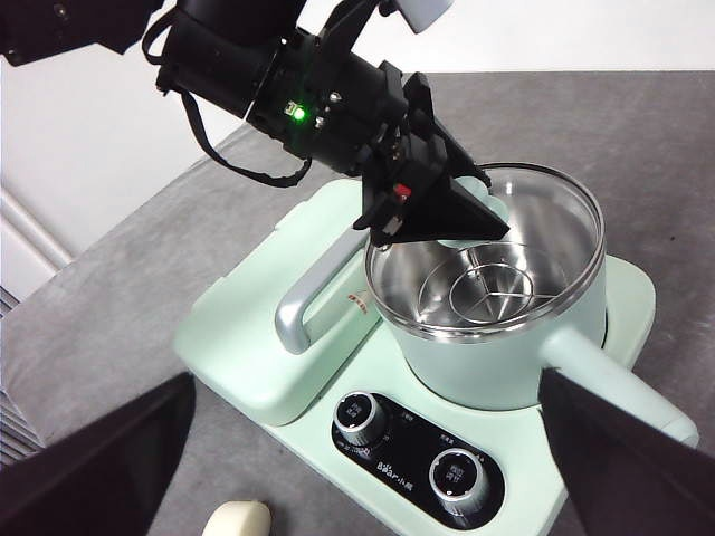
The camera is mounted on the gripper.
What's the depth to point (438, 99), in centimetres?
roughly 79.2 cm
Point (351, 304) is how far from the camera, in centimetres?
roughly 41.3 cm
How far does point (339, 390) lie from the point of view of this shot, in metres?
roughly 0.397 m
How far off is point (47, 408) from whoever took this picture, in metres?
roughly 0.594 m
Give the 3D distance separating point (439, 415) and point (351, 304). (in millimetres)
roughly 115 mm
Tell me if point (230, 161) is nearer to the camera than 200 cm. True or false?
true
